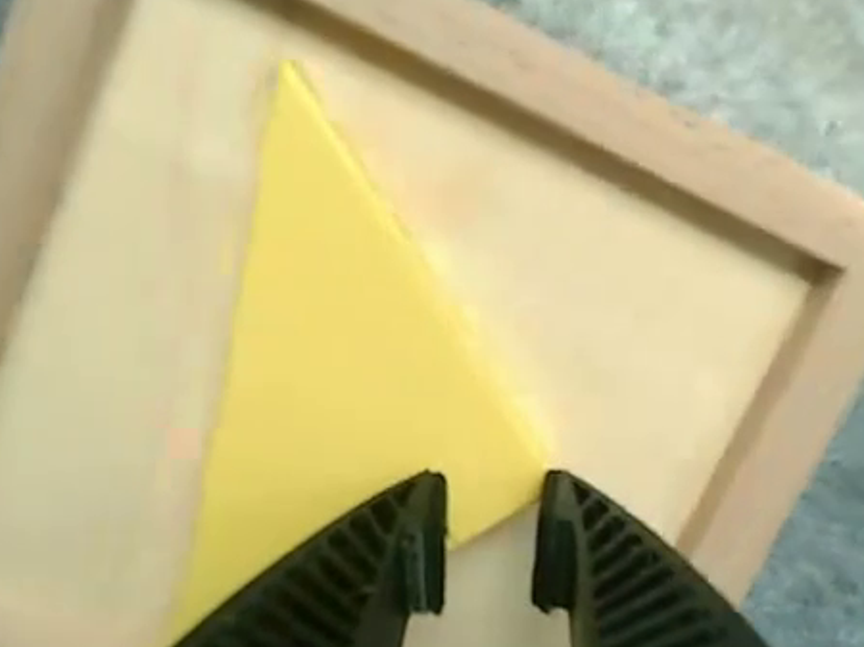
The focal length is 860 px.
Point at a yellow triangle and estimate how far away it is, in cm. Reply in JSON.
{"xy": [344, 373], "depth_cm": 11.9}
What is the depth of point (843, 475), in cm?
12.9
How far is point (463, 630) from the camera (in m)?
0.131
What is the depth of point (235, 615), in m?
0.092
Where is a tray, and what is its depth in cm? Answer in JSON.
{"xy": [498, 58], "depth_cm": 10.9}
